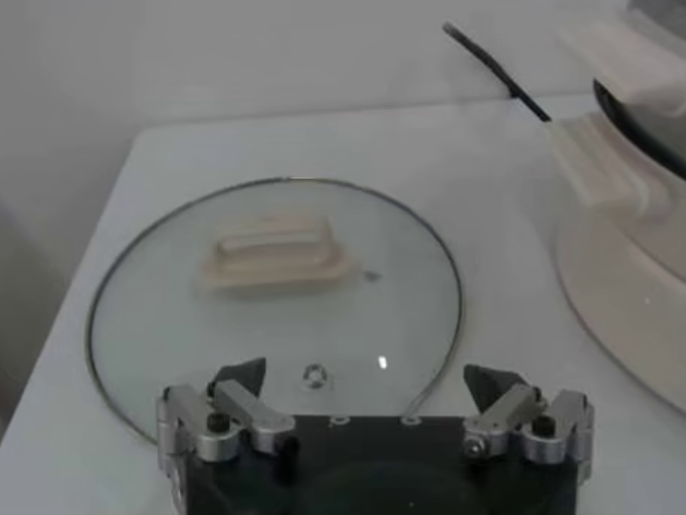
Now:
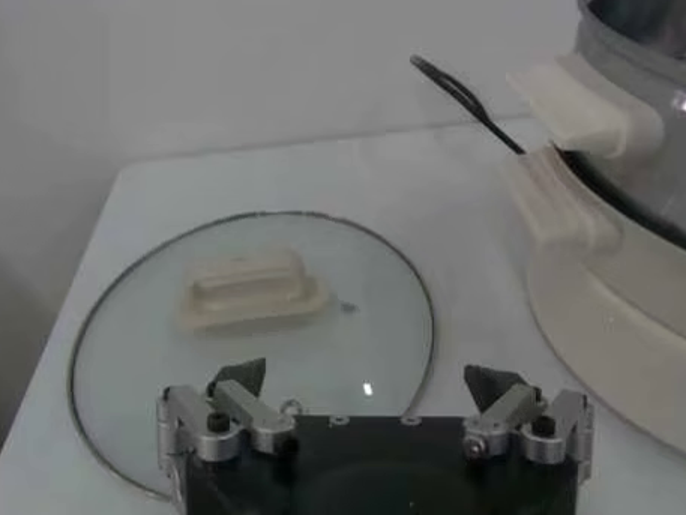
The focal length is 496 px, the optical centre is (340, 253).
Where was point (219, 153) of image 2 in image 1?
[241, 120]
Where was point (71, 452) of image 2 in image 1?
[88, 408]
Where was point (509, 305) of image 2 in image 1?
[539, 280]
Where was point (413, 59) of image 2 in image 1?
[446, 26]
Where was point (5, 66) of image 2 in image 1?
[26, 20]
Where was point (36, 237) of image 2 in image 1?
[52, 200]
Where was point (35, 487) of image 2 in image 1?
[52, 440]
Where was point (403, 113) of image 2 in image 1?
[430, 85]
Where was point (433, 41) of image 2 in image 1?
[465, 10]
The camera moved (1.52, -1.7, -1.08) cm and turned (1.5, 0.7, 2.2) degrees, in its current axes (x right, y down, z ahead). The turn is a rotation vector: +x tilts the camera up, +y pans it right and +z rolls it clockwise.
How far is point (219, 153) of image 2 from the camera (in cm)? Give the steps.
Match in image 1: (241, 120)
Lens distortion: small
Corrected for the turn = (241, 120) rotated by (-1.5, -0.7, -2.2) degrees = (231, 137)
Parallax in y = 137 − 153 = -16 px
Pixels from centre = 137 − 253 = -116 px
Depth = (focal length × move down − pixels from centre × move ahead) ÷ parallax = (496 × (-1.7) − (-116) × (-1.08)) ÷ (-16) = (-843.2 − 125.28) ÷ (-16) = -968.48 ÷ (-16) = 60.5 cm
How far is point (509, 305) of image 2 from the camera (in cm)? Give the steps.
Match in image 1: (539, 280)
Lens distortion: small
Corrected for the turn = (539, 280) rotated by (-1.5, -0.7, -2.2) degrees = (533, 285)
Parallax in x = 533 − 509 = 24 px
Pixels from centre = 533 − 340 = 193 px
Depth = (focal length × move right − pixels from centre × move ahead) ÷ parallax = (496 × 1.52 − 193 × (-1.08)) ÷ 24 = (753.92 − (-208.44)) ÷ 24 = 962.36 ÷ 24 = 40.1 cm
